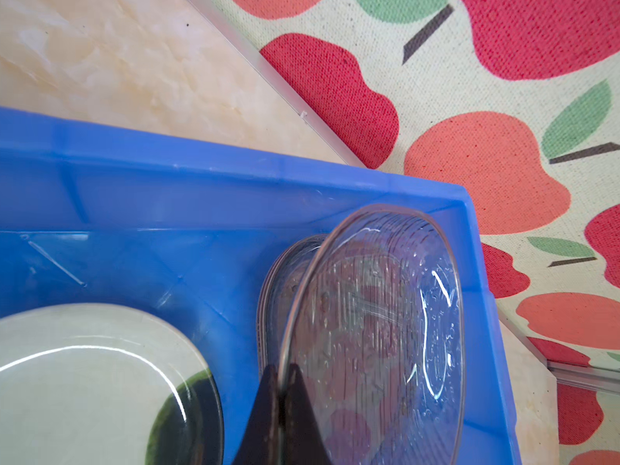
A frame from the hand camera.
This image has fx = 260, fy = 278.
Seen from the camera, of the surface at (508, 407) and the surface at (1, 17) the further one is the surface at (508, 407).
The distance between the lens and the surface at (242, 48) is 24 centimetres.
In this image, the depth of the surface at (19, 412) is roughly 11 centimetres.
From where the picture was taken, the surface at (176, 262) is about 16 centimetres away.
